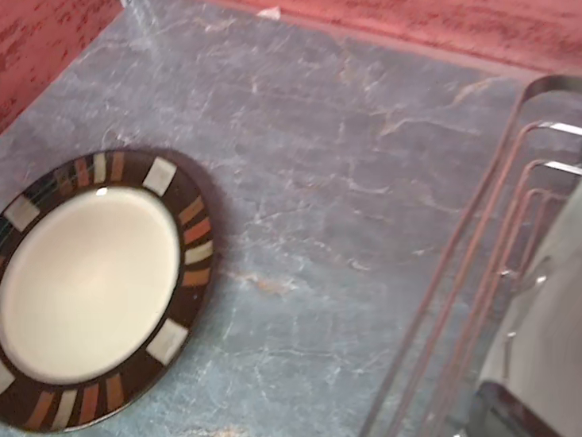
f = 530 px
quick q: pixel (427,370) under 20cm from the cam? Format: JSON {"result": false}
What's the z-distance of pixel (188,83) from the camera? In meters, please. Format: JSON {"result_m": 0.546}
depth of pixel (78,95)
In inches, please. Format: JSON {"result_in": 22.4}
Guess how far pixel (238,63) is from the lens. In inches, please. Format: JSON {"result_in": 21.6}
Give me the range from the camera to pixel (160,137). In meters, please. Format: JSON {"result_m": 0.511}
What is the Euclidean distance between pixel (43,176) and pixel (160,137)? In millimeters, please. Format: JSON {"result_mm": 117}
